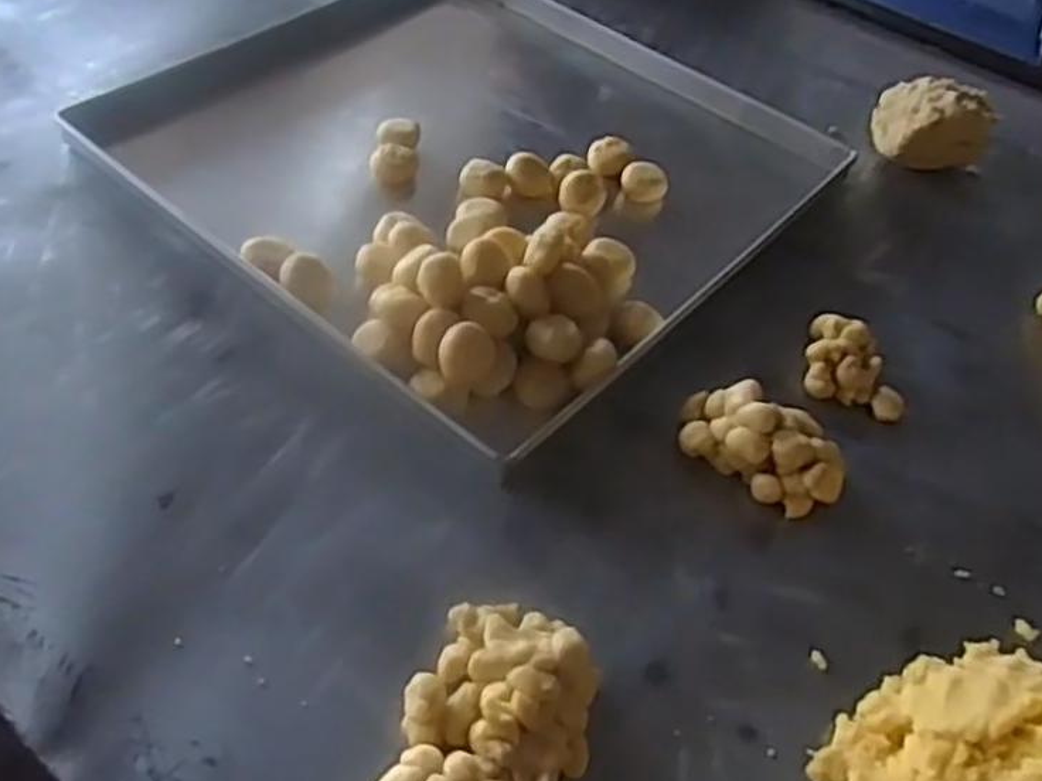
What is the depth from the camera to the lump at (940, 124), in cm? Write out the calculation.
Edge pixels: (868, 123), (995, 123)
True size across the line of sight ≈ 12.1 cm
Size in the image = 995 - 868 = 127 px
Focal length ≈ 970 px
Distance from the camera = focal length · true size / size in the image = 970 · 12.1 / 127 = 92.4 cm
